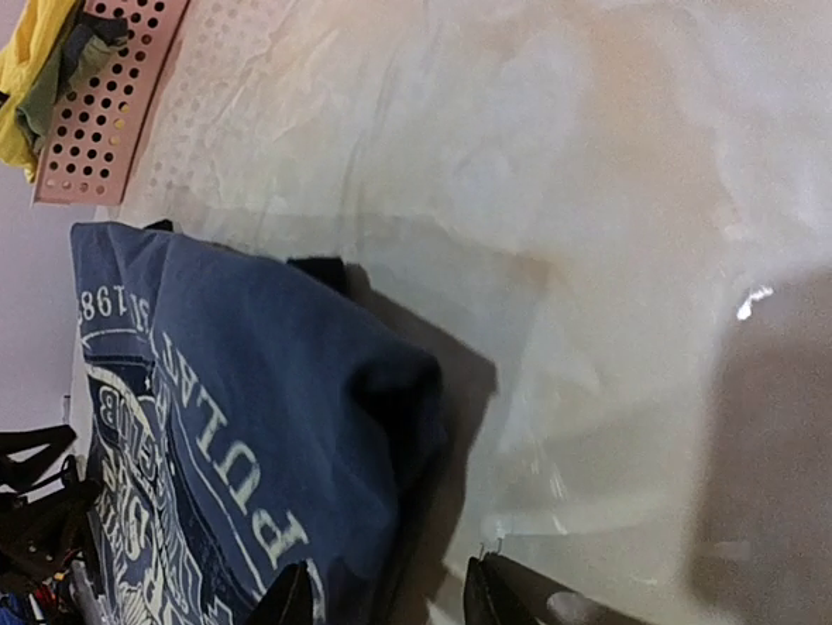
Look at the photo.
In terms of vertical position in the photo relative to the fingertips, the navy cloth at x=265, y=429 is further up.
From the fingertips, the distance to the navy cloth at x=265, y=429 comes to 5 cm.
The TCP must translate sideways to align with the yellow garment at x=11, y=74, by 27 cm left.
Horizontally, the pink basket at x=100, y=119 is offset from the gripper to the left.
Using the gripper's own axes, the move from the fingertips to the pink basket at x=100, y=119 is 23 cm left, 12 cm up and 31 cm forward.
